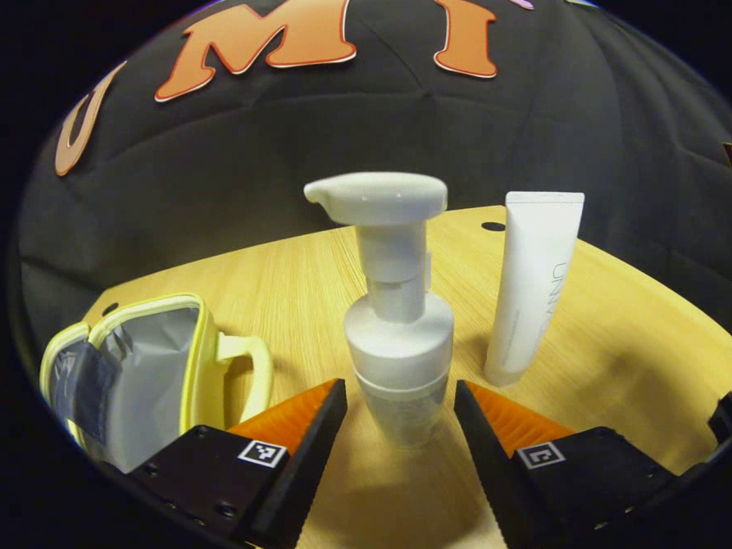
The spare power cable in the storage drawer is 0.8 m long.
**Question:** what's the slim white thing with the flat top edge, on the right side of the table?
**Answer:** It's a white squeeze tube standing upright.

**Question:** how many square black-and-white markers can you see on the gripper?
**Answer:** There are two square markers.

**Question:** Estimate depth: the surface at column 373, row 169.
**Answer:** ~46.9 centimetres

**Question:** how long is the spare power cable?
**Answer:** The spare power cable is 0.8 m long.

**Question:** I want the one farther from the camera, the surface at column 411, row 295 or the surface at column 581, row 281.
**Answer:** the surface at column 581, row 281

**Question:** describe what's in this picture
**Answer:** A gripper with black and orange fingers is around a white pump bottle on a wooden table, with a pale yellow open case on the left, a white tube on the right and a black cloth with orange letters behind.

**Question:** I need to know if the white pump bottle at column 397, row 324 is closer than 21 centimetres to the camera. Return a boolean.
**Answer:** true

